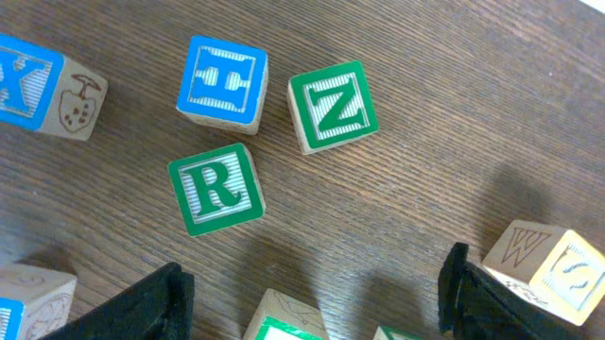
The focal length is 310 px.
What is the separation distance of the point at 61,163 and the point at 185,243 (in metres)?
0.068

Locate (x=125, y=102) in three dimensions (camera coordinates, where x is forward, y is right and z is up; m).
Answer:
(0.143, -0.082, 0.032)

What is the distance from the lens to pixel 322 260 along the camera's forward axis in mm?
150

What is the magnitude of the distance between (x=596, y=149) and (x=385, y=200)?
0.121 m

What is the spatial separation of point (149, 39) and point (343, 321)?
0.544 feet

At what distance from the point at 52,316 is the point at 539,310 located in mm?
230

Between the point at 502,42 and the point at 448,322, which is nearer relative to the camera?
the point at 448,322

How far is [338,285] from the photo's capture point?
5.92 inches

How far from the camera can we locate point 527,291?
136 mm

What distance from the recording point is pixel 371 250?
0.152 m

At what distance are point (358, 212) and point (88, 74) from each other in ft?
0.442

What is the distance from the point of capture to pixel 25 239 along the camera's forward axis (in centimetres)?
13.8

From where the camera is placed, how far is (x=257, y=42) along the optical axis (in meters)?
0.149

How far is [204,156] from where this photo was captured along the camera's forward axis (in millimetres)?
116

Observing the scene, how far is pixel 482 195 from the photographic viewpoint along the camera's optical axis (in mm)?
158

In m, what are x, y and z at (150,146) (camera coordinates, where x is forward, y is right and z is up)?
(0.144, -0.070, 0.011)

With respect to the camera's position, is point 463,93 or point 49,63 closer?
point 49,63

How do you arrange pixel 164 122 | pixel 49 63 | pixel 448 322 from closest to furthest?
1. pixel 448 322
2. pixel 49 63
3. pixel 164 122

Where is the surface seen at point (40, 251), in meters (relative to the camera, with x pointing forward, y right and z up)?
(0.139, -0.119, -0.038)

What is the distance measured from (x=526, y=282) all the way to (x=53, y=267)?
211mm

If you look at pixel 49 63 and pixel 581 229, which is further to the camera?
pixel 581 229

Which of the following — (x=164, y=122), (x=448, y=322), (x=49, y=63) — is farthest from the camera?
(x=164, y=122)

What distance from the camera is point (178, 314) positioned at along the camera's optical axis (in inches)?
3.40
